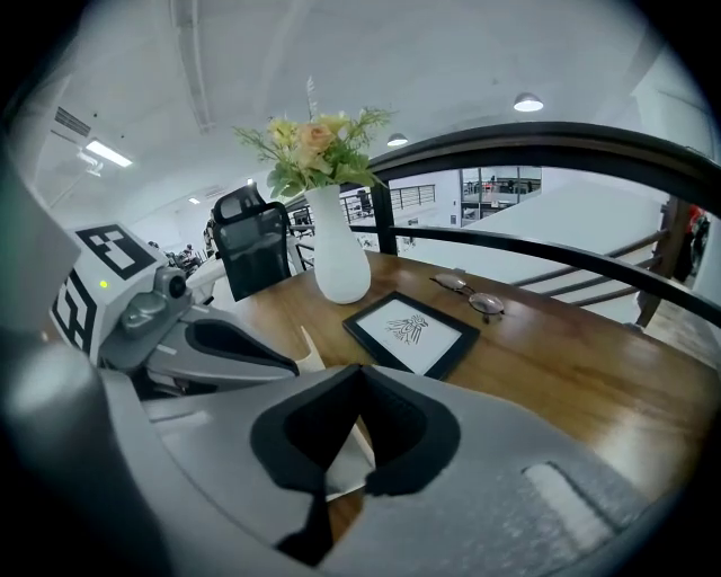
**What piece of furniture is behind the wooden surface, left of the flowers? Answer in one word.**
Chair

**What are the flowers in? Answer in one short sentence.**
The flowers are in a white vase.

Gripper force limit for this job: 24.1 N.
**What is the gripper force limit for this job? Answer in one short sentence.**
The gripper force limit is 24.1 N.

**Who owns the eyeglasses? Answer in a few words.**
Can't tell from the photo.

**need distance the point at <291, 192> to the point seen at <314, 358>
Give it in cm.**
roughly 25.5 cm

